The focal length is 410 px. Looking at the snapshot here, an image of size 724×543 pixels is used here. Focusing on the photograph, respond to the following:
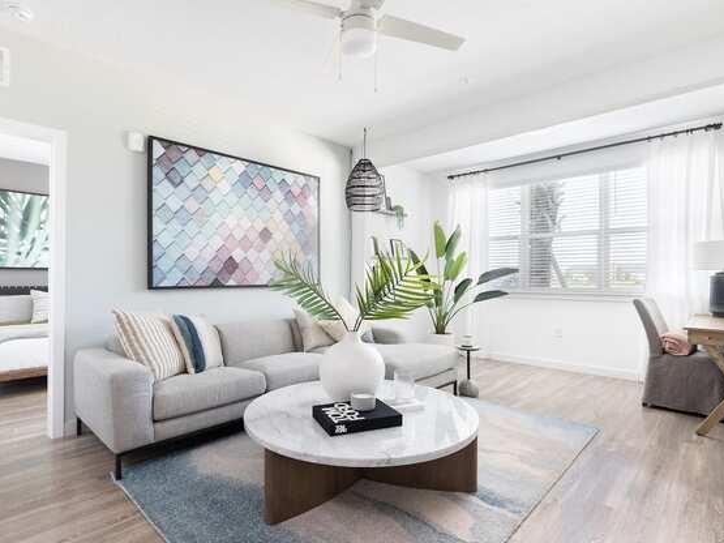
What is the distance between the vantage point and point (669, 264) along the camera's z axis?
425 centimetres

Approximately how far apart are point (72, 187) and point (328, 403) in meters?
2.31

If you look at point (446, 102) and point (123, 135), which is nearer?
point (123, 135)

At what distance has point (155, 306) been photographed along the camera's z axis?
125 inches

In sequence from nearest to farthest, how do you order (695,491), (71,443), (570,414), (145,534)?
(145,534) < (695,491) < (71,443) < (570,414)

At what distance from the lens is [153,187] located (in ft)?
10.2

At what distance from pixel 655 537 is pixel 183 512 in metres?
2.02

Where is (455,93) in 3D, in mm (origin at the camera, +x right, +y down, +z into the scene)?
(782, -1495, 3506)

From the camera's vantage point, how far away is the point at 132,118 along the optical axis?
10.0 feet

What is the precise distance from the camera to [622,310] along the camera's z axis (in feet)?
15.1

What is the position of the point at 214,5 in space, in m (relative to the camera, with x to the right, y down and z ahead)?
(-0.84, -1.50, 2.29)

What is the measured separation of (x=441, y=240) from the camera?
15.1 feet

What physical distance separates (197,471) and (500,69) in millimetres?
3338

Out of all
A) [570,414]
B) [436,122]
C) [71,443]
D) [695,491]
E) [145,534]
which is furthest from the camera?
[436,122]

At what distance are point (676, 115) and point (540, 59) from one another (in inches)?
76.9

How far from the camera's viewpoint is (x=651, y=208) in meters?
4.39

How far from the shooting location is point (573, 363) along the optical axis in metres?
4.92

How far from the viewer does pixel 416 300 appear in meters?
2.09

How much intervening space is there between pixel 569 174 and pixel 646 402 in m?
2.62

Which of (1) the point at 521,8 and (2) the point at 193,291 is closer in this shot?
(1) the point at 521,8

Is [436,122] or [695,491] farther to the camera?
[436,122]

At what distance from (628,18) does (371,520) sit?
308 cm

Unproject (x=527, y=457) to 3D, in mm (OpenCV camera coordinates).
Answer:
(979, 1104, 2503)
